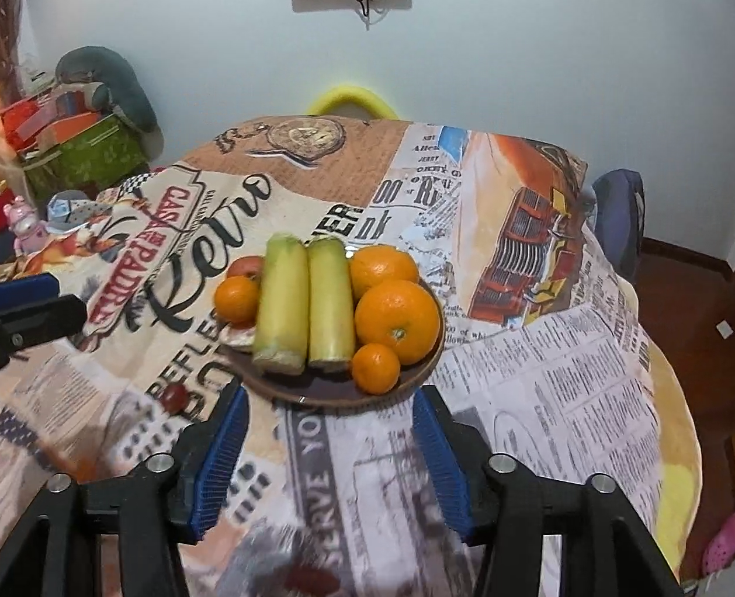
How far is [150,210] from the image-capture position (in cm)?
42.4

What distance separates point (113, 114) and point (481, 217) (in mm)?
1585

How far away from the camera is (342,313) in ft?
0.86

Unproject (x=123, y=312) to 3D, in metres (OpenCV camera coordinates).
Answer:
(-0.245, 0.014, 0.305)

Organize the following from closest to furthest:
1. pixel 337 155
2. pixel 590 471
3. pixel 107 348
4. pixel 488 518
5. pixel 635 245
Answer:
pixel 488 518, pixel 590 471, pixel 107 348, pixel 337 155, pixel 635 245

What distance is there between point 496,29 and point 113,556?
57.71 inches

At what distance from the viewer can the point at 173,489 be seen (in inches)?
2.42

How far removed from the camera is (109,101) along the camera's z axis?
1.08 meters

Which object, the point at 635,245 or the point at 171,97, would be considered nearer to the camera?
the point at 635,245

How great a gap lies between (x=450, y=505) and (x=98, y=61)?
1751 millimetres

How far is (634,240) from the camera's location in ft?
3.51

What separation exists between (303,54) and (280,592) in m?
1.42

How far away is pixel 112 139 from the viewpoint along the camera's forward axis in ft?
3.81

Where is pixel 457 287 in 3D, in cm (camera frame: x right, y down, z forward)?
(8.8, -1.1, 34.7)

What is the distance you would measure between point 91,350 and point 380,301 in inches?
11.34

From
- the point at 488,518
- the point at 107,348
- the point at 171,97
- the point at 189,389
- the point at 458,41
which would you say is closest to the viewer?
the point at 488,518

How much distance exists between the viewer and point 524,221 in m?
0.40

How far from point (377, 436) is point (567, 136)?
1.38 m

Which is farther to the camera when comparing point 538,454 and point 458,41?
point 458,41

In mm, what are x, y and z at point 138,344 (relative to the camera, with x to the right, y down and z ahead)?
(-214, 43, 289)

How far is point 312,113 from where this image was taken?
1216mm

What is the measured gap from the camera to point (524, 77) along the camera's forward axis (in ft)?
3.34
